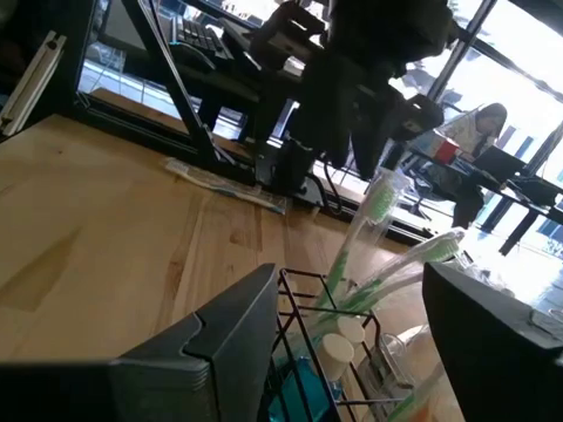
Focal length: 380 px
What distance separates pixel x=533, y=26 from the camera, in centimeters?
316.8

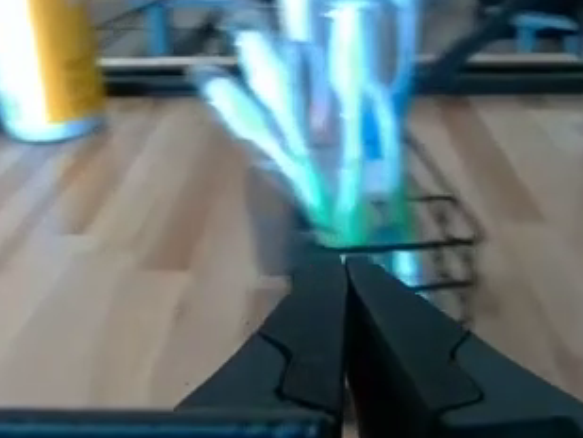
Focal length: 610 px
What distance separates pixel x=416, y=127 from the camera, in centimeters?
57.2

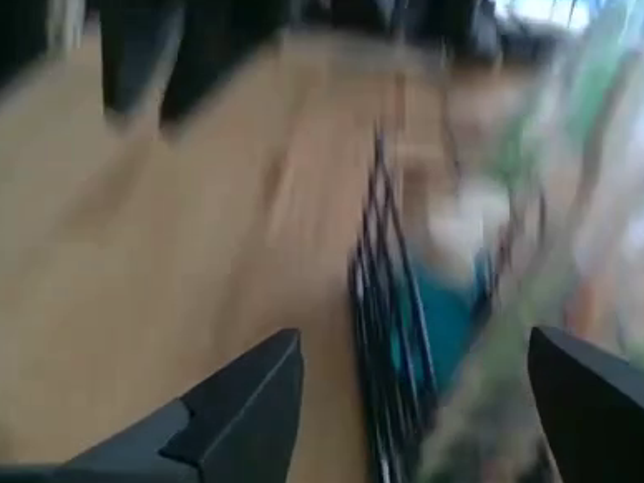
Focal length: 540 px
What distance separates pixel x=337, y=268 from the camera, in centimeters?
33.3

